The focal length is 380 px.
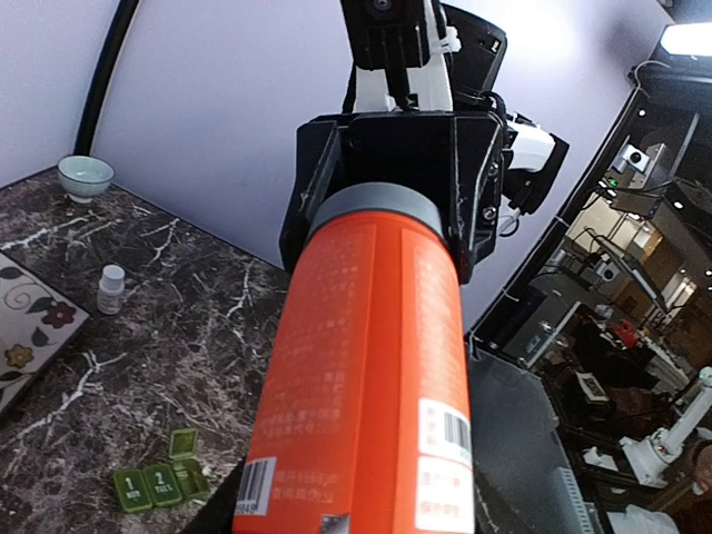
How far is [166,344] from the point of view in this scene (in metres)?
0.447

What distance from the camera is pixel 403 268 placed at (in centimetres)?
9.1

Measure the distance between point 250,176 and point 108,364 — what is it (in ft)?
1.553

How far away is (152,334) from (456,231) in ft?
1.472

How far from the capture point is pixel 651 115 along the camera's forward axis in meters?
0.579

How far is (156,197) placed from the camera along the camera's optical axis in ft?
2.502

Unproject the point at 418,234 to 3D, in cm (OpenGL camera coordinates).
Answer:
(2.0, 0.9, -10.3)

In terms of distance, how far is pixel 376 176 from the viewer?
0.577 ft

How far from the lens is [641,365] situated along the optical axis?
9.302ft

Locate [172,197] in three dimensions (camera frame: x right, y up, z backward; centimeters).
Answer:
(-37.7, 15.5, -76.1)

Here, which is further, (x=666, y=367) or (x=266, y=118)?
(x=666, y=367)

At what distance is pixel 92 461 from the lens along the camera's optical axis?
274 mm

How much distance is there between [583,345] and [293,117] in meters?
3.468

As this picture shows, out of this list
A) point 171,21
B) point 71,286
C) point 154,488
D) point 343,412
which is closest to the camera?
point 343,412

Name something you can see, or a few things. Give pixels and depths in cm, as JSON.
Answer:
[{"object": "floral mat", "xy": [27, 323], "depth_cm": 33.2}, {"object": "pale green bowl", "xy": [87, 175], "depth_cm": 57.9}, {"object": "bottle", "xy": [373, 367], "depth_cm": 7.0}, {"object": "small white vial", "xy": [111, 287], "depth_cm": 40.9}, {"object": "containers", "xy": [161, 482], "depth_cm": 27.9}]

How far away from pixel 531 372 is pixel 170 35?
116.3cm

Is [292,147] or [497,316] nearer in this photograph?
[292,147]

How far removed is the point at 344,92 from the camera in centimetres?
65.4
